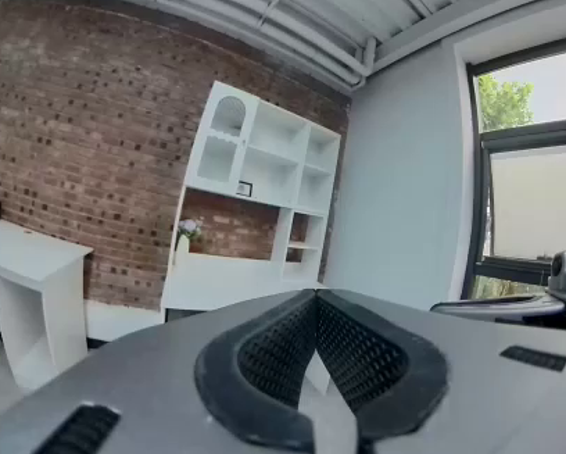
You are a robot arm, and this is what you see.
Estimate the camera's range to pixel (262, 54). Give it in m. Its depth is about 1.39 meters.
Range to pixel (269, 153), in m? 1.27 meters or so.
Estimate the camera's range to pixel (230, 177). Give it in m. Roughly 1.17 meters from the viewpoint.
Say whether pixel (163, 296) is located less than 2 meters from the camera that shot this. Yep.
